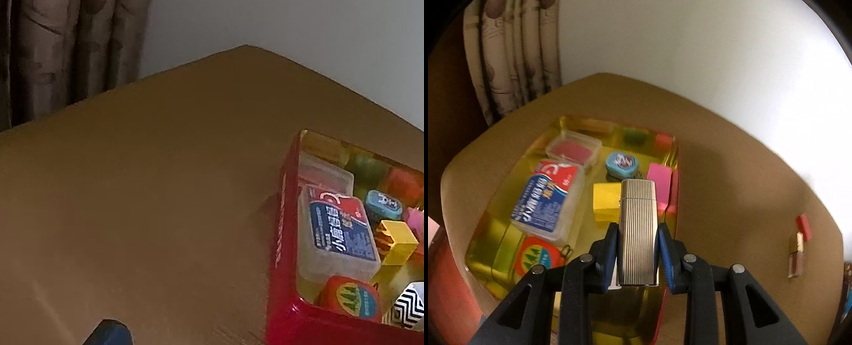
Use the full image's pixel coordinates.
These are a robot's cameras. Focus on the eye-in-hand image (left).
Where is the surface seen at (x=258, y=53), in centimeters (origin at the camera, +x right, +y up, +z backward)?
(8.5, 23.3, -74.8)

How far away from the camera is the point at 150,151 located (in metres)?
0.409

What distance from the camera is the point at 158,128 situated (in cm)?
45.0

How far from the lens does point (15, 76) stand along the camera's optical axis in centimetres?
67.2

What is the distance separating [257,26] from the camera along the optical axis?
781 millimetres

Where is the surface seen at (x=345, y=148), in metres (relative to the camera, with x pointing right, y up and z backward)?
(0.150, 0.028, -0.428)

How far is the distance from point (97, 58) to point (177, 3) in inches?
8.88

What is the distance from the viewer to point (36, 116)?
0.726 metres

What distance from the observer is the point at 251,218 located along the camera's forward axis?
36.1cm

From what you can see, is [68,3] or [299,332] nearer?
[299,332]

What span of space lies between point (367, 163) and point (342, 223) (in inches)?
5.62

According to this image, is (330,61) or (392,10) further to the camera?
(330,61)

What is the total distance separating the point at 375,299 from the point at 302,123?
1.041 ft

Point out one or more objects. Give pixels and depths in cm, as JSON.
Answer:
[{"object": "black-and-white zigzag block", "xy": [420, 304], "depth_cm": 26.9}]

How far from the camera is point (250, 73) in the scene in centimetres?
65.3

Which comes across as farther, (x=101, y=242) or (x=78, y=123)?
(x=78, y=123)

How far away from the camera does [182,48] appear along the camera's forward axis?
0.906 meters

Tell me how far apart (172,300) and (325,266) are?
12.0 centimetres
